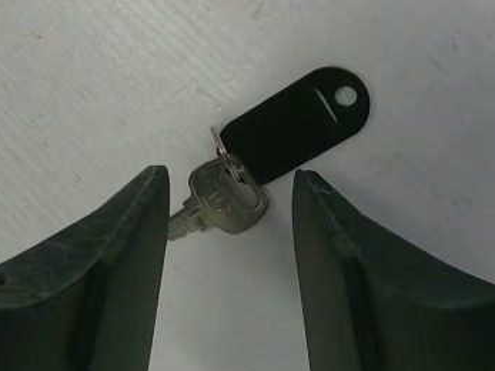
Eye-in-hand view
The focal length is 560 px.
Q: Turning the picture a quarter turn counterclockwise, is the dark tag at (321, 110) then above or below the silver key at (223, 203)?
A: above
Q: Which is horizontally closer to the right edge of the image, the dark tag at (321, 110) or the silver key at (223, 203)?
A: the dark tag
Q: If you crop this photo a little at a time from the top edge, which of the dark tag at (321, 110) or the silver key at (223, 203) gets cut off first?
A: the dark tag
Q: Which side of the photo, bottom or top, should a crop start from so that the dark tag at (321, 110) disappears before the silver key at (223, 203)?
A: top
